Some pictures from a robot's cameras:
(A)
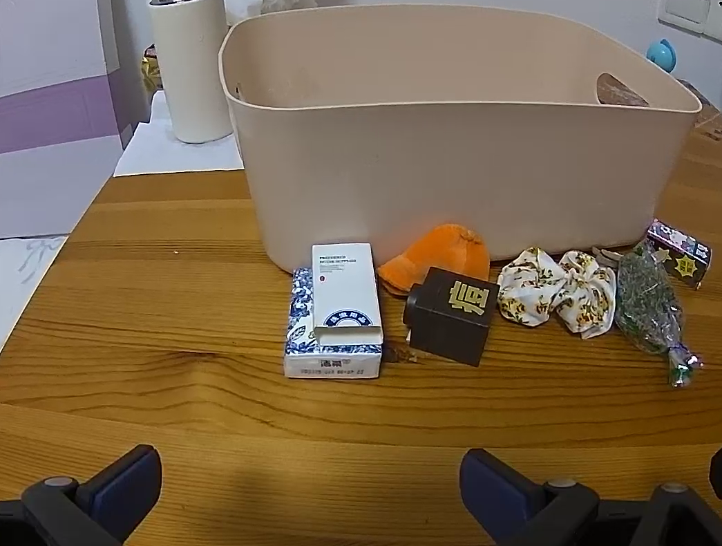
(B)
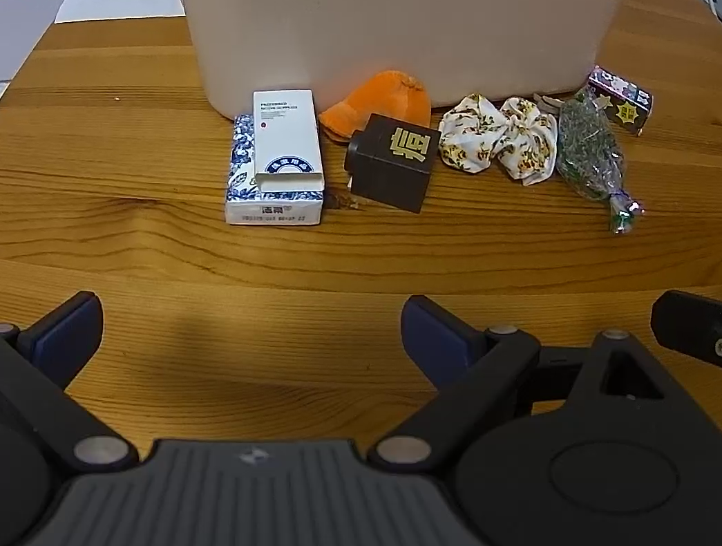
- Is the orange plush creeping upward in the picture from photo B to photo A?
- no
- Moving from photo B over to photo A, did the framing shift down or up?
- up
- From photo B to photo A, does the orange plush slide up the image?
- no
